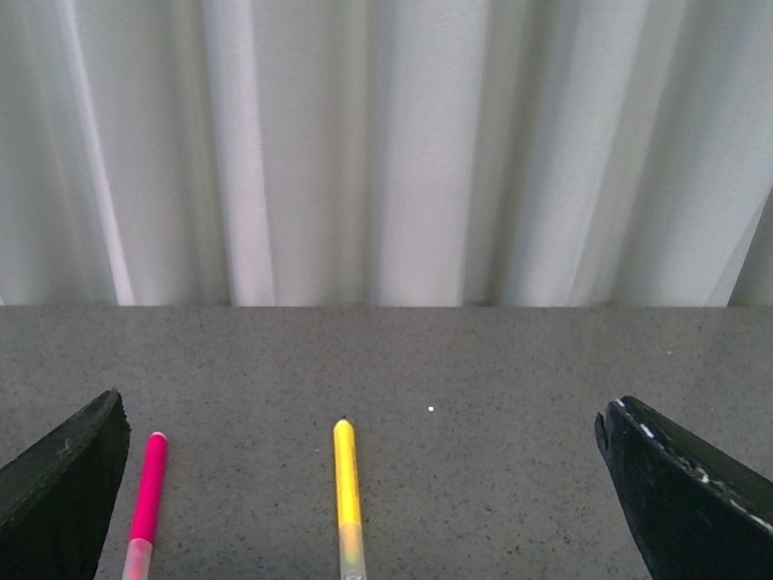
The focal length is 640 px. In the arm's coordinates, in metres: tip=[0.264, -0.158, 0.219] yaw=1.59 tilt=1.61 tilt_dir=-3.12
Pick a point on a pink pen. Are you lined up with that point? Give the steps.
Pink pen: pixel (147, 488)
Going straight down, the gripper lands: below the image
Offset right in the image ~ -0.139 m
Offset up in the image ~ 0.242 m
Image right, in the arm's axes = (cos(yaw), sin(yaw)) = (cos(1.59), sin(1.59)) = (-0.019, 1.000)
Image up, in the arm's axes = (-sin(yaw), cos(yaw)) = (-1.000, -0.019)
Move = offset right * image right + offset up * image up = -0.139 * (-0.019, 1.000) + 0.242 * (-1.000, -0.019) = (-0.239, -0.144) m
New position = tip + move = (0.264, -0.158) + (-0.239, -0.144) = (0.025, -0.302) m
Length of the move = sqrt((-0.239)**2 + (-0.144)**2) = 0.279 m
Lined up (within 0.02 m)? 0.279 >= 0.02, so no
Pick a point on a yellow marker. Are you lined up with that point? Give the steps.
Yellow marker: pixel (348, 488)
Going straight down, the gripper lands: below the image
Offset right in the image ~ 0.001 m
Offset up in the image ~ 0.240 m
Image right, in the arm's axes = (cos(yaw), sin(yaw)) = (cos(1.59), sin(1.59)) = (-0.019, 1.000)
Image up, in the arm's axes = (-sin(yaw), cos(yaw)) = (-1.000, -0.019)
Move = offset right * image right + offset up * image up = 0.001 * (-0.019, 1.000) + 0.240 * (-1.000, -0.019) = (-0.240, -0.004) m
New position = tip + move = (0.264, -0.158) + (-0.240, -0.004) = (0.024, -0.162) m
Length of the move = sqrt((-0.240)**2 + (-0.004)**2) = 0.240 m
Lined up (within 0.02 m)? 0.240 >= 0.02, so no
